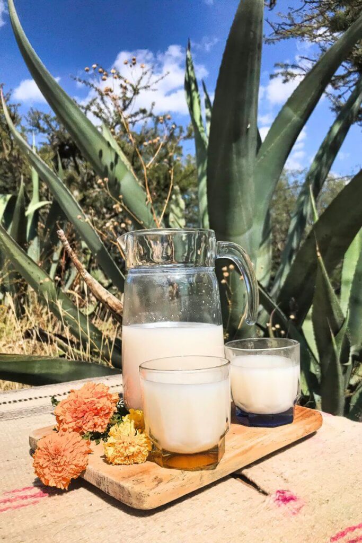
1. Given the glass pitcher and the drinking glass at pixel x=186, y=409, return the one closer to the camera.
the drinking glass
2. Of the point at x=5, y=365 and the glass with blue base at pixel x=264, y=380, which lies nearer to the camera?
the glass with blue base at pixel x=264, y=380
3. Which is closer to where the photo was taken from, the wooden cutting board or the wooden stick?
the wooden cutting board
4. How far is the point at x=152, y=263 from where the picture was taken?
34.0 inches
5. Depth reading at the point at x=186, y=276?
33.7 inches
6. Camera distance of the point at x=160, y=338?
32.3 inches
